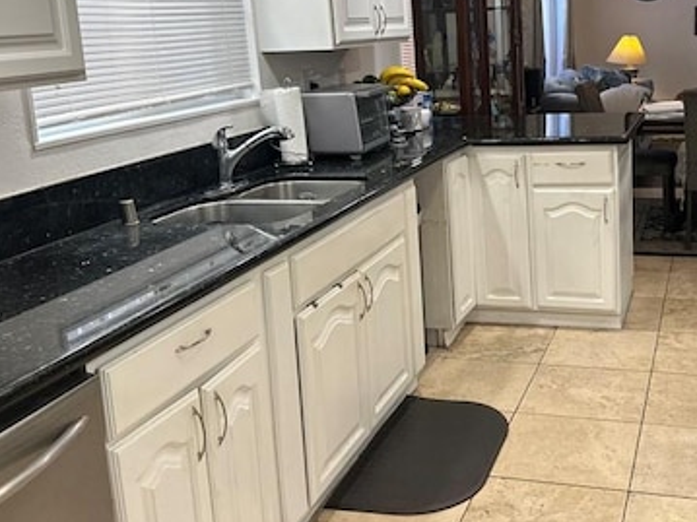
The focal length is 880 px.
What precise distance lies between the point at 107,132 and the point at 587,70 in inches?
281

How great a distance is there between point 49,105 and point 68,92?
0.09 m

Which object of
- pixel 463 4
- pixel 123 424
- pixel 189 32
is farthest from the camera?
pixel 463 4

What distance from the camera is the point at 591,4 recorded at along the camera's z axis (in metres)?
9.89

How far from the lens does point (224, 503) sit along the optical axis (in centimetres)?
206

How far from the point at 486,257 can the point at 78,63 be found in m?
2.24

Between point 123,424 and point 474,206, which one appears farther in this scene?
point 474,206

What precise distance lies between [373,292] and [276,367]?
0.65 meters

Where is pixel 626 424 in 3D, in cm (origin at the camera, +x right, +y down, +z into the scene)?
(96, 57, 303)

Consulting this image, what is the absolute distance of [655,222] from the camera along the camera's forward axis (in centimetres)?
560

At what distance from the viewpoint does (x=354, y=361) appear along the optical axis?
273 centimetres

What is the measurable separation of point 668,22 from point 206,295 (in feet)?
29.4

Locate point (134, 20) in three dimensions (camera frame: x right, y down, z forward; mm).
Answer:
(-671, -764, 2836)

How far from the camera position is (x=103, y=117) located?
2.72 m

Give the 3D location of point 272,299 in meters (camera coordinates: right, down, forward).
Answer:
(-0.18, 0.09, 2.25)

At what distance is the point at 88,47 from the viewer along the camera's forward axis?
2.66 meters

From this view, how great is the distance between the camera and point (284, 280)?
2.30m

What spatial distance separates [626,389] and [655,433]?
367 mm

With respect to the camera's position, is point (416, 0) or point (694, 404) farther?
point (416, 0)

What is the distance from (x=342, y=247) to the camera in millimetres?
2611

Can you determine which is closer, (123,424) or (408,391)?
(123,424)

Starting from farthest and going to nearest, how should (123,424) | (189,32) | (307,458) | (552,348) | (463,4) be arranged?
(463,4) → (552,348) → (189,32) → (307,458) → (123,424)

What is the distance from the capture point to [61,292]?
6.57 ft
